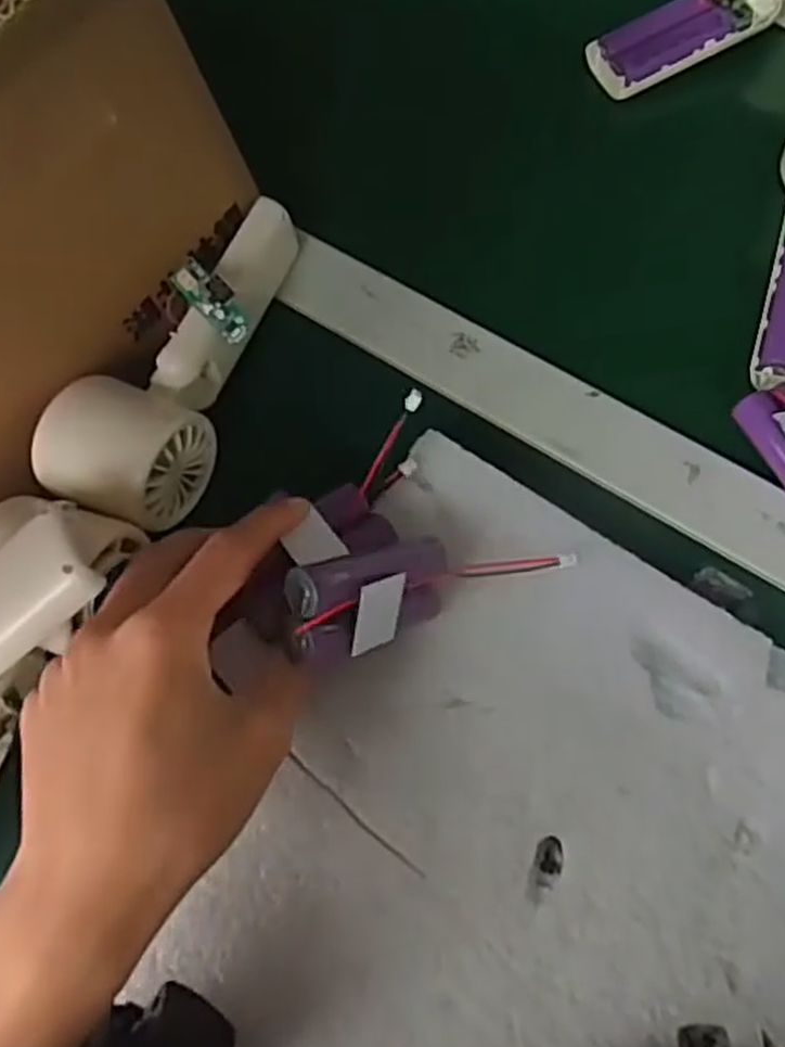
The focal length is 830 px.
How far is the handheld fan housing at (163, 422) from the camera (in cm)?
37.8
